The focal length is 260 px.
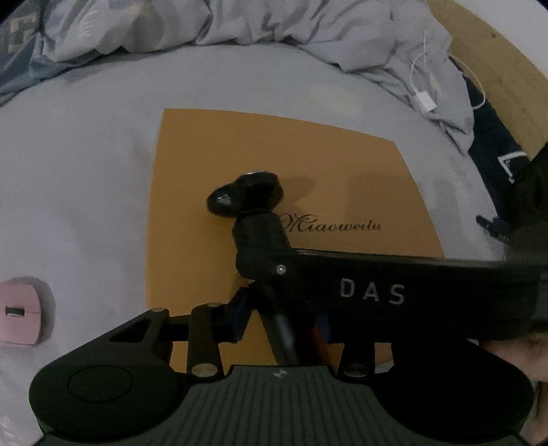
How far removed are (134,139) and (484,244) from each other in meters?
0.559

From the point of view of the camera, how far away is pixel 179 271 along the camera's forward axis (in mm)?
148

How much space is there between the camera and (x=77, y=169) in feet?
0.638

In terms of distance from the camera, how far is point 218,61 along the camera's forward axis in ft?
1.111

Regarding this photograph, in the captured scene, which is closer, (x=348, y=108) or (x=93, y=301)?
(x=93, y=301)

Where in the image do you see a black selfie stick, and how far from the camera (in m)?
(255,212), 0.151 m

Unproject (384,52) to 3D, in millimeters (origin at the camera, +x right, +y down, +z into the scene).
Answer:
(233, -416, 440)

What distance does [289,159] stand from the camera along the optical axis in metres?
0.218

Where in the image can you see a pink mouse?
(21,316)

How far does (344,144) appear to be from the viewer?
25.6cm

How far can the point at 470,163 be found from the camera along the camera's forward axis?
49.9 cm

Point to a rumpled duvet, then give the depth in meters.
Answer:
(239, 24), 0.354 meters

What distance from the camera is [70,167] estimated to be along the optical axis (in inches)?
7.55

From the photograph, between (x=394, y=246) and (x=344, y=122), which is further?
(x=344, y=122)

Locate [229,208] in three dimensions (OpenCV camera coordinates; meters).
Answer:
(-0.031, -0.016, 0.149)

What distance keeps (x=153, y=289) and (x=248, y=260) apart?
0.062 metres

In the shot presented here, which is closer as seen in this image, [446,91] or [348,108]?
[348,108]

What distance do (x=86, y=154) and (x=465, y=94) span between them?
2.791 ft

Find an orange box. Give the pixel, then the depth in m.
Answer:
[335, 165], 0.235 m

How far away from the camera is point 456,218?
35.9 centimetres

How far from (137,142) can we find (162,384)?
0.845 feet
